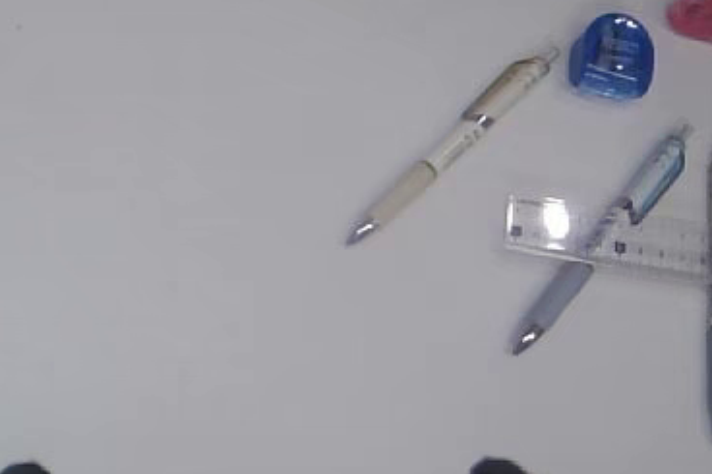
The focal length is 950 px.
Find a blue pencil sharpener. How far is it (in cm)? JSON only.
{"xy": [612, 55], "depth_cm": 46.6}
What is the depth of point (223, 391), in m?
0.425
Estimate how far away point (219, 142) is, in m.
0.454
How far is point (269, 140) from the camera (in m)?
0.456
